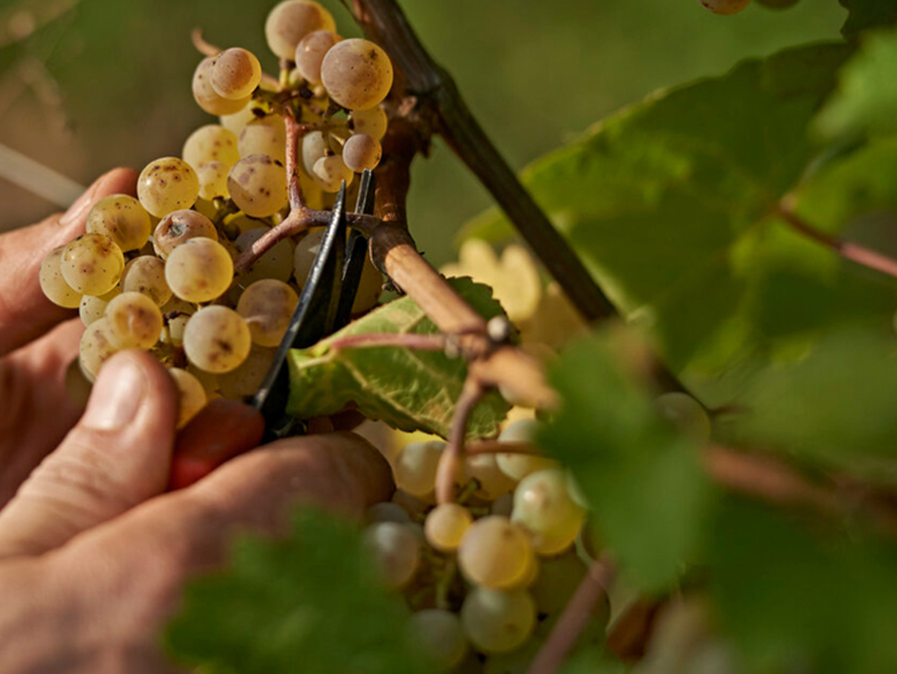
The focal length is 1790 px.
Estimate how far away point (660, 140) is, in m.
0.414
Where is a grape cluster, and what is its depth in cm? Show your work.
Location: (226, 213)
Edges: (91, 381), (346, 39)
Size in the image = sqrt((346 - 91)^2 + (381 - 39)^2) = 427 px
Actual size ≈ 9.6 cm
Distance = focal length * actual size / size in the image = 1790 * 9.6 / 427 = 40.2 cm
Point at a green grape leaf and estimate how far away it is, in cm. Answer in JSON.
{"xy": [319, 665], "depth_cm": 31.0}
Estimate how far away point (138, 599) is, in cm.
36.5
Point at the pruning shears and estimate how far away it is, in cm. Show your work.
Location: (319, 303)
Edges: (265, 441), (371, 172)
Size in the image = sqrt((371 - 265)^2 + (441 - 172)^2) = 289 px
Actual size ≈ 6.4 cm
Distance = focal length * actual size / size in the image = 1790 * 6.4 / 289 = 39.6 cm
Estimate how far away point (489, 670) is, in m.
0.367
